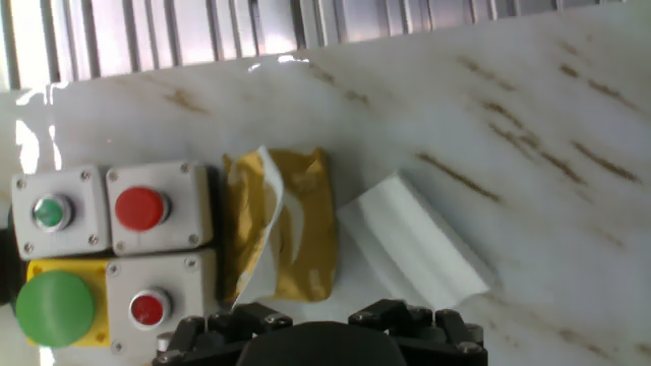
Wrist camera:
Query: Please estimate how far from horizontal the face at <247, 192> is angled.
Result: roughly 30°
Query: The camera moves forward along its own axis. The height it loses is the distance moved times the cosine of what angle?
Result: roughly 3°
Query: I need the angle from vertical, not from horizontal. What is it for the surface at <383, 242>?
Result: roughly 90°
